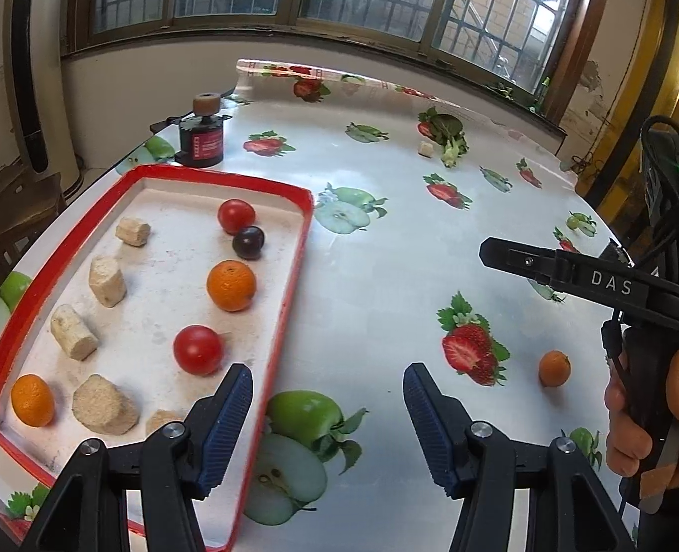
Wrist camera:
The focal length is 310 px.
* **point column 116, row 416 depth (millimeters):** 122
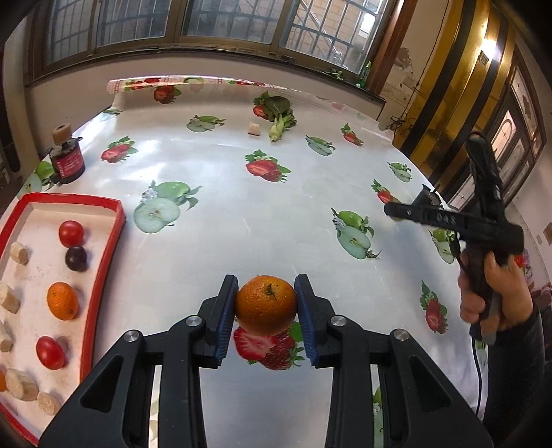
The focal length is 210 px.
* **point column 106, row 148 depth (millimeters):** 298
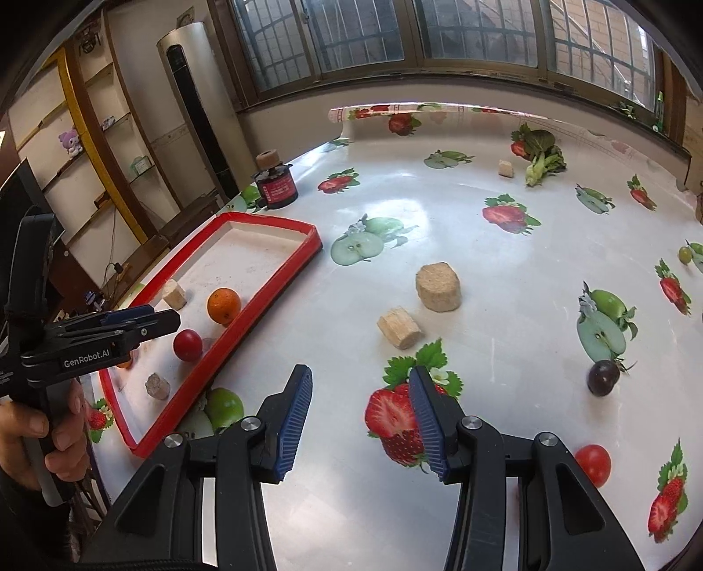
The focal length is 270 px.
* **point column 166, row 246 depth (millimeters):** 1436
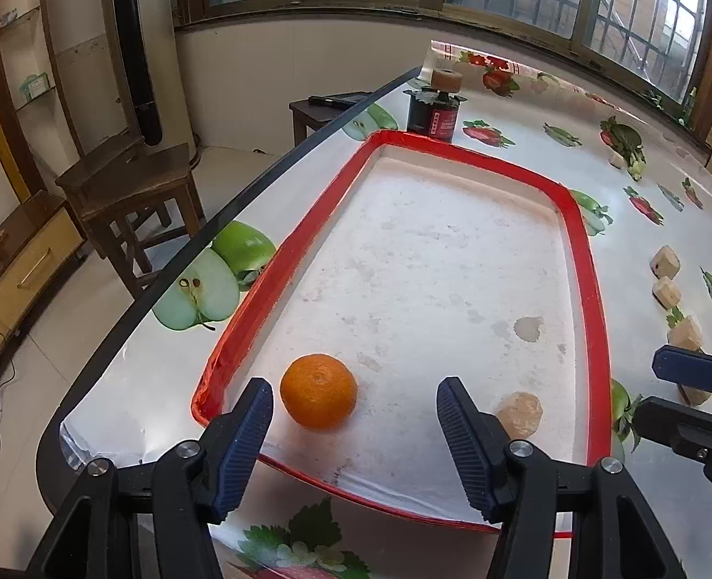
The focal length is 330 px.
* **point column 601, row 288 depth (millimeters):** 229
